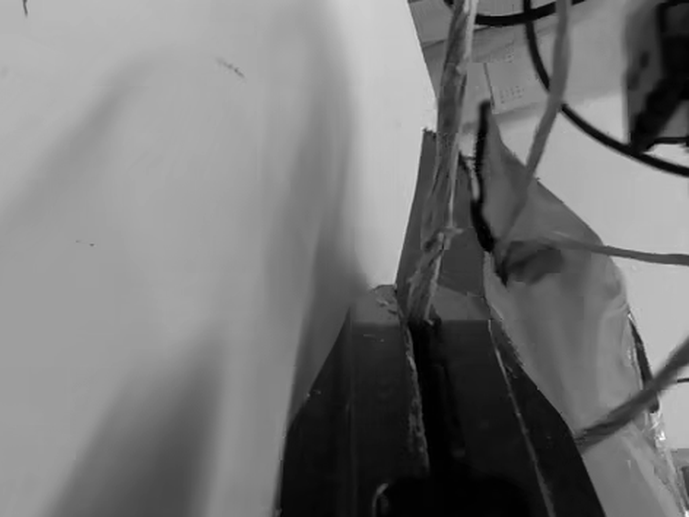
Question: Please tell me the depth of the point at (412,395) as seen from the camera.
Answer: around 65 millimetres

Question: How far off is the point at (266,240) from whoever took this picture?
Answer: around 138 millimetres

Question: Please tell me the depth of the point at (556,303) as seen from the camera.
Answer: around 141 millimetres

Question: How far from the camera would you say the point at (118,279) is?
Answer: around 88 millimetres

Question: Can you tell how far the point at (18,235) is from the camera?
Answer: around 75 millimetres

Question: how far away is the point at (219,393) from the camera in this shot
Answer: around 103 millimetres

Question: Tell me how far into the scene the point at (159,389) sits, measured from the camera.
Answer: around 90 millimetres

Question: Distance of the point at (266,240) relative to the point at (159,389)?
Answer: around 55 millimetres

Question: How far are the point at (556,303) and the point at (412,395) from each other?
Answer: around 88 millimetres

